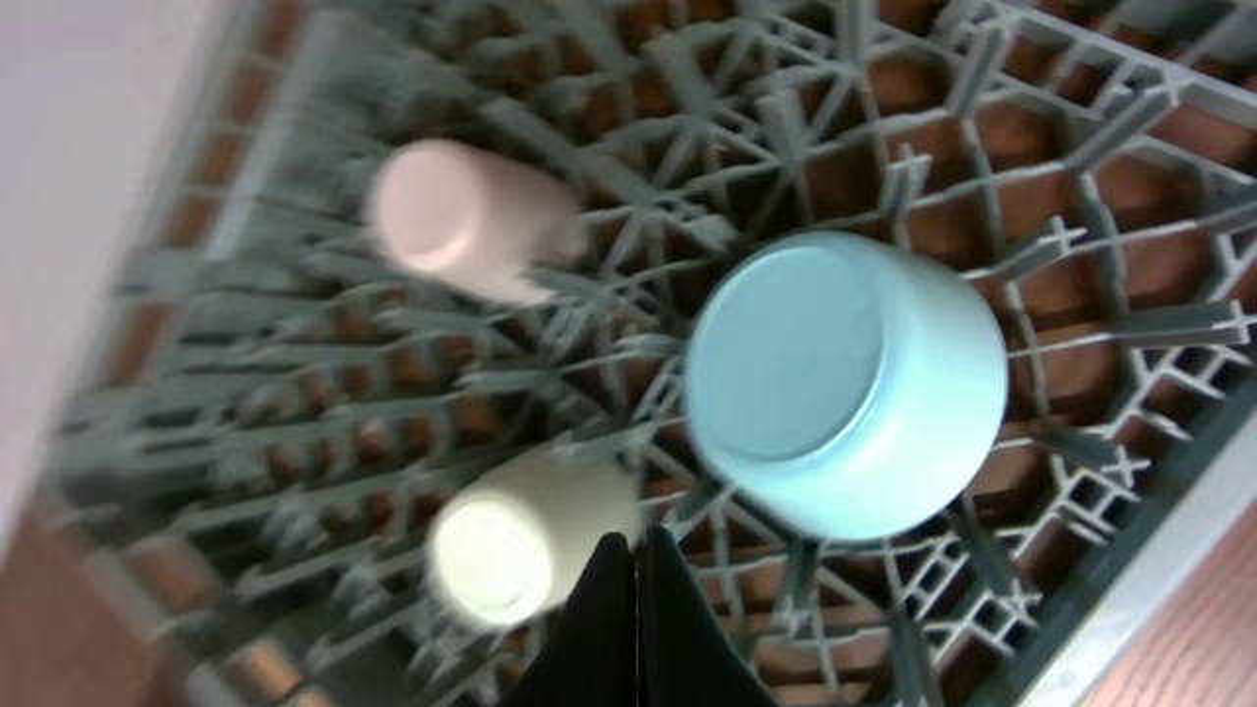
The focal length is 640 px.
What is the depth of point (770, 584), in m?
0.31
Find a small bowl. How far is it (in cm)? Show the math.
Position in the image: (849, 364)
Edge pixels: (701, 314), (984, 455)
Size in pixels = √((984 - 701)² + (455 - 314)²) = 316 px
True size ≈ 10.9 cm
Depth = focal length × true size / size in pixels = 640 × 10.9 / 316 = 22.1 cm
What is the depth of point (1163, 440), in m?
0.26
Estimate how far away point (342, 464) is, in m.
0.40
